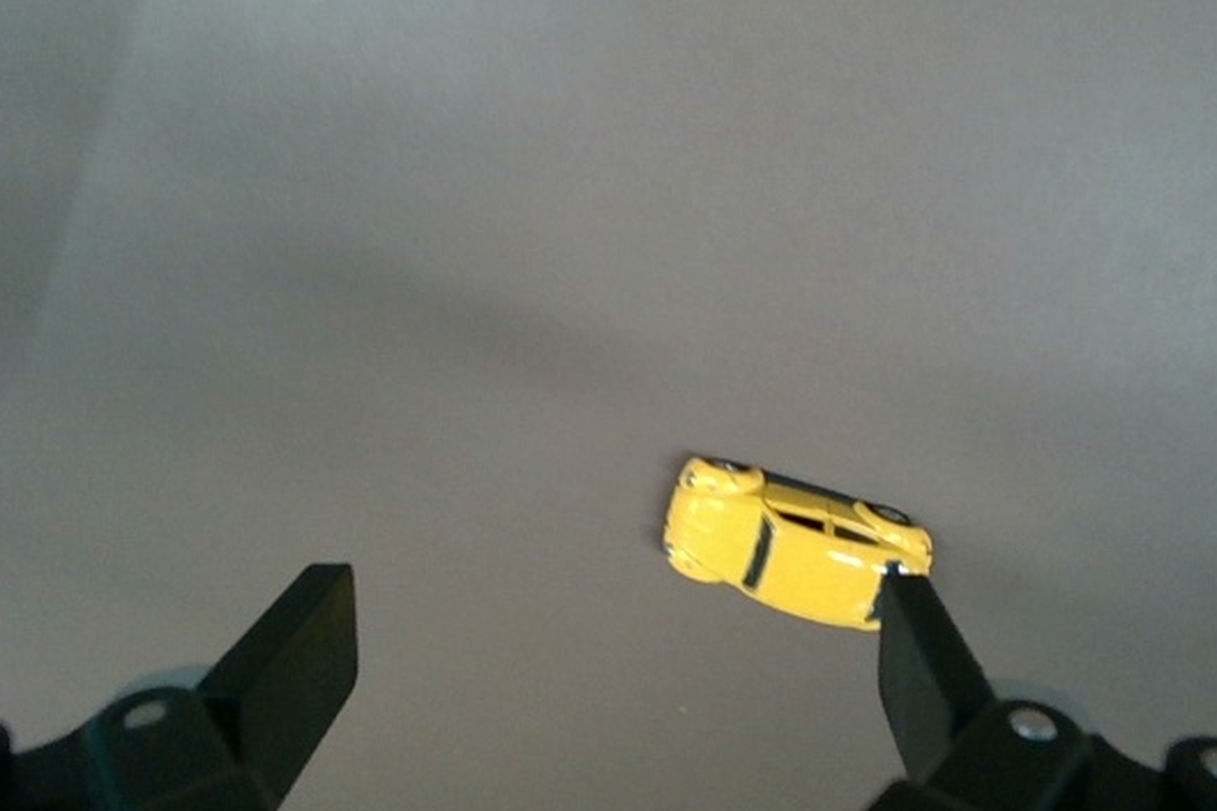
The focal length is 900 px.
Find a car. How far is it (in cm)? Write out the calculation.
Pixel: (803, 549)
Edge pixels: (777, 610), (814, 486)
Size in pixels = √((814 - 777)² + (610 - 486)²) = 129 px
Real size ≈ 5.1 cm
Distance = focal length × real size / size in pixels = 900 × 5.1 / 129 = 35.6 cm
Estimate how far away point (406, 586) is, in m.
0.391
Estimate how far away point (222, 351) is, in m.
0.388
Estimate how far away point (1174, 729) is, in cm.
36.1
